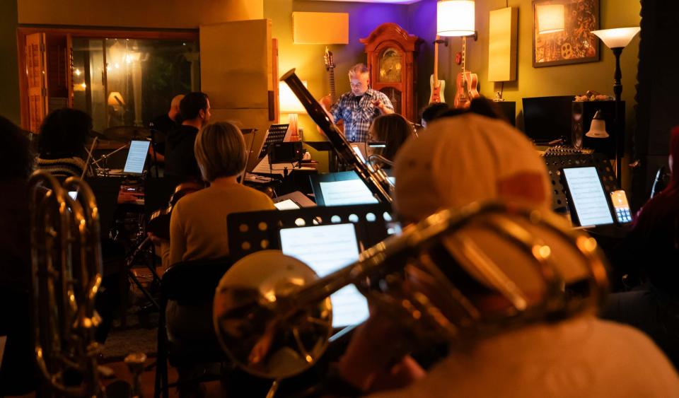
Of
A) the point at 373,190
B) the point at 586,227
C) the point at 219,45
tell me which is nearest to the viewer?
the point at 373,190

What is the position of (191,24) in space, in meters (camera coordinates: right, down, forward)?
(-1.62, -1.90, 7.79)

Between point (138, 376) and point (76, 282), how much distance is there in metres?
0.19

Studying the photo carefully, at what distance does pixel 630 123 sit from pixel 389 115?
2946 millimetres

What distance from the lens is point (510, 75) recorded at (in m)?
7.11

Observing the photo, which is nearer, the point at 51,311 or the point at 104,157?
the point at 51,311

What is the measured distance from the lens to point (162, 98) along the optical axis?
8.28 meters

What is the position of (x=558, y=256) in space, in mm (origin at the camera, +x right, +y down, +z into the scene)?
(212, 56, 693)

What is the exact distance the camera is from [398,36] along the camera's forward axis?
8562 millimetres

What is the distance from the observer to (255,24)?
7434 mm

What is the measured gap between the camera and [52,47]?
24.8ft

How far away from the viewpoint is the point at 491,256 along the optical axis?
2.25ft

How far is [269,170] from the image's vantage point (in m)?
5.87

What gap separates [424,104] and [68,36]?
13.7 ft

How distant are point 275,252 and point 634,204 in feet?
14.4

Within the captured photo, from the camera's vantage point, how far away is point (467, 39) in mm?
7918

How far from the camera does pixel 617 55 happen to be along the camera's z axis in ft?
17.3

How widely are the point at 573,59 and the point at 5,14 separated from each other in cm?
589

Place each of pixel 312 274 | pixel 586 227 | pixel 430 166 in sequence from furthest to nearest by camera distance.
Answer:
1. pixel 586 227
2. pixel 312 274
3. pixel 430 166

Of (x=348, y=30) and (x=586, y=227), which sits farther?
(x=348, y=30)

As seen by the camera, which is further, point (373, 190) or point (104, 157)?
point (104, 157)

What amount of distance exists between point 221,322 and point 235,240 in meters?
0.68

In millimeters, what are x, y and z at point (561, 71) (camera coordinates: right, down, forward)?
(2023, -1168, 6520)
